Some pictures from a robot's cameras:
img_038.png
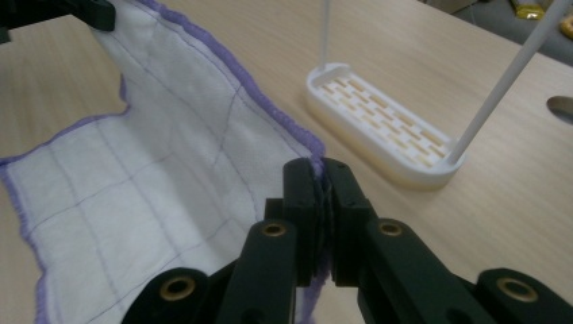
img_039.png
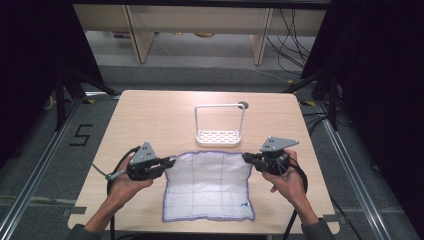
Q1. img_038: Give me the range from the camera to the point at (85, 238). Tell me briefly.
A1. Looks like 218 mm.

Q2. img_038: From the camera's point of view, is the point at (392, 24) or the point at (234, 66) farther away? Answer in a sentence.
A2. The point at (392, 24) sits farther back.

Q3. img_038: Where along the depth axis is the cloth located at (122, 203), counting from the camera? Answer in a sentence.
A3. The camera is 237 mm from the cloth located at (122, 203).

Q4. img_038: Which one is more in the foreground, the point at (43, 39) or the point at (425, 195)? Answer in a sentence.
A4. It looks like the point at (425, 195) is nearer.

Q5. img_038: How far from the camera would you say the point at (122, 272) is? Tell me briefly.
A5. 203 mm or so.

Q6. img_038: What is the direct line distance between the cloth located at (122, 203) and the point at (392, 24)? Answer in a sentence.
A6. I'd say 406 mm.

